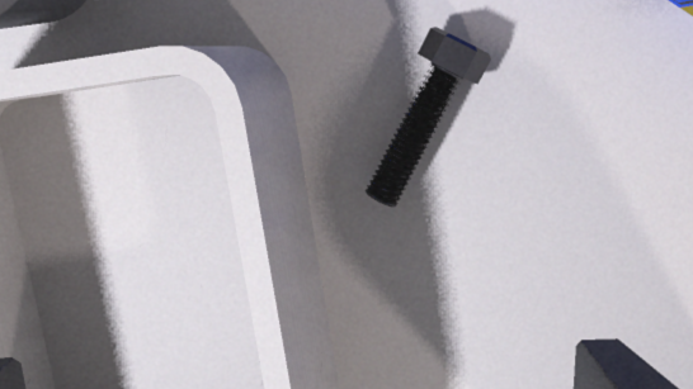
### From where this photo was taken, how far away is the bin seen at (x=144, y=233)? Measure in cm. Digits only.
27.0

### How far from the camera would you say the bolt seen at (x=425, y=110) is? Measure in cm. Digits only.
23.7

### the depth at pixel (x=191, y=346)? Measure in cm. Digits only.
27.6

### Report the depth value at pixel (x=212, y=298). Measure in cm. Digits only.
27.1

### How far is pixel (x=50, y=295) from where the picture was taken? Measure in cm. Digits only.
28.0

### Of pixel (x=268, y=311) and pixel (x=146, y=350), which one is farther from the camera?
pixel (x=146, y=350)

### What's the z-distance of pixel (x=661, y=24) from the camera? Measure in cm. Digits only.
23.6

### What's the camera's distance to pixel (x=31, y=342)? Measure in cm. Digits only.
27.5

